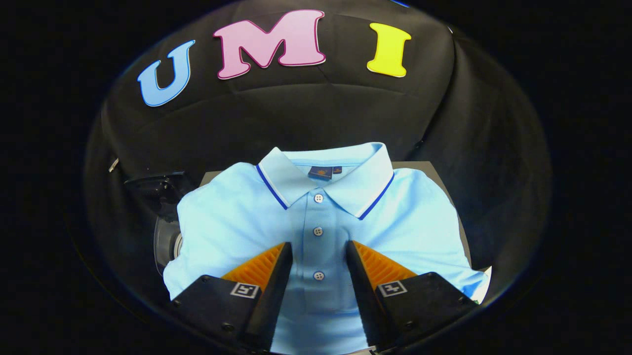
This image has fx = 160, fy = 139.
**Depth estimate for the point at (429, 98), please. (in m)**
I'd say 0.490 m.

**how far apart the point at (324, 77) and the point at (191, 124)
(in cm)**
It's about 53.8 cm.

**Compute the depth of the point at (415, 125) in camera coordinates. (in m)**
Approximately 0.624 m.

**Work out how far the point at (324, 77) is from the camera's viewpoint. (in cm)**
It's roughly 42.8 cm from the lens.

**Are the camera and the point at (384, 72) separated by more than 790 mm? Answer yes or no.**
no

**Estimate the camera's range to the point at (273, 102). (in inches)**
It's 18.8 in away.

